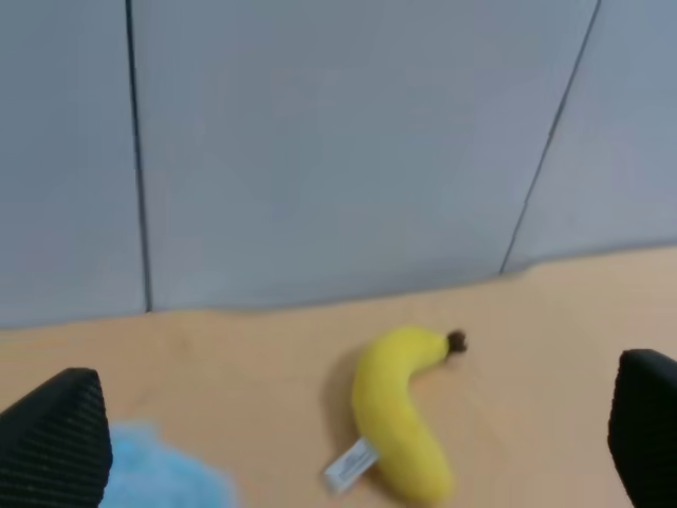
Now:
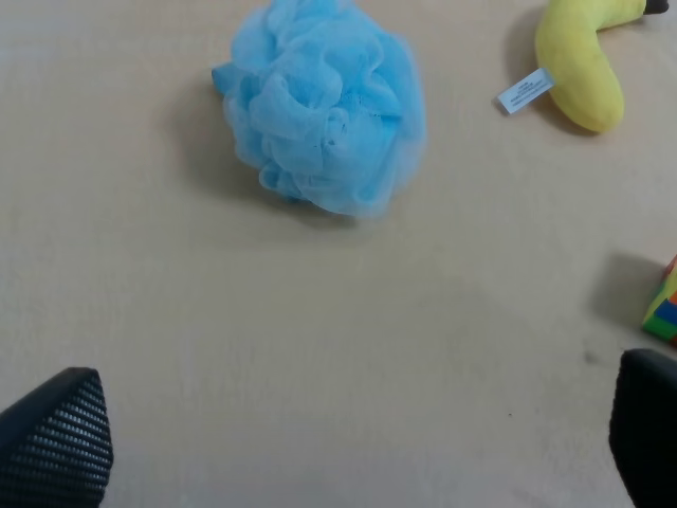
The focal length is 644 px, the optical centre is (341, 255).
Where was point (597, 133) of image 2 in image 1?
[428, 504]
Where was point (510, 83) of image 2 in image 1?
[334, 450]
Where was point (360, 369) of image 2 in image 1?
out of view
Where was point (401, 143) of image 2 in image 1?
out of view
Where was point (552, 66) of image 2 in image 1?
[374, 436]
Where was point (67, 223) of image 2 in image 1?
out of view
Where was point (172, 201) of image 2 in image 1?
out of view
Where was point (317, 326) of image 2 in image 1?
out of view
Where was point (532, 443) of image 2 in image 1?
out of view
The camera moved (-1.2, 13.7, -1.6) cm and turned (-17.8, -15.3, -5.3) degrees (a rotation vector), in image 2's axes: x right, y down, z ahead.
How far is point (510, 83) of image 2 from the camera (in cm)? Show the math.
Match in image 1: (334, 450)
Lens distortion: small
Without the rotation = (334, 450) rotated by (17.8, 15.3, 5.3) degrees = (498, 253)
Parallax in y = 253 - 83 = 170 px
Pixels from centre = 253 - 255 = -2 px
Depth = (focal length * move down - pixels from centre * move ahead) / parallax = (644 * 13.7 - (-2) * (-1.6)) / 170 = (8822.8 - 3.2) / 170 = 8819.6 / 170 = 51.9 cm
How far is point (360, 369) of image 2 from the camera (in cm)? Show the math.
Match in image 1: out of view, so can't triangulate
Estimated depth ~ 38.5 cm
